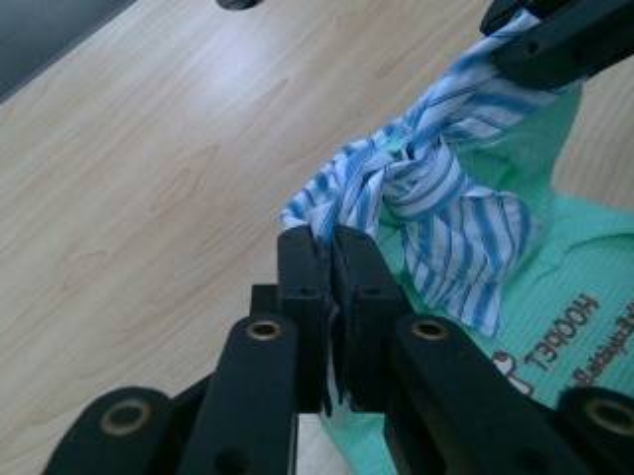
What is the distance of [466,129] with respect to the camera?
0.123 metres

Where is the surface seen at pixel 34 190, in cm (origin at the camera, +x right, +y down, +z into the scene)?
(-19.1, -3.2, 27.2)

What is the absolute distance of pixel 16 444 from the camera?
0.198 meters

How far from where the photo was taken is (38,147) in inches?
11.46

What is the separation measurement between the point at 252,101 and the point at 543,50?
8.24 inches

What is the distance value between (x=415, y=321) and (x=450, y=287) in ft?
0.231

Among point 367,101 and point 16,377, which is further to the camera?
point 367,101

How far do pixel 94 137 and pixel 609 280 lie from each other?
1.041ft

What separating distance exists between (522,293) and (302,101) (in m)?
0.177

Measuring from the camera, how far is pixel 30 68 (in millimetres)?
1176

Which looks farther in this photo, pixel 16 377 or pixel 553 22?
pixel 16 377

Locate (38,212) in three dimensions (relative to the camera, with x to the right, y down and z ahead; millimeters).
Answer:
(-182, -16, 263)

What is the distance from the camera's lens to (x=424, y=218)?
118 millimetres

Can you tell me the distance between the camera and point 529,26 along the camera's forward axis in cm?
12.2

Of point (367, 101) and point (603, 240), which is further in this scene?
point (367, 101)

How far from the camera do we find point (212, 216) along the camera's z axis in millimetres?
252

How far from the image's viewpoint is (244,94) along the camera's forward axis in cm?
29.8
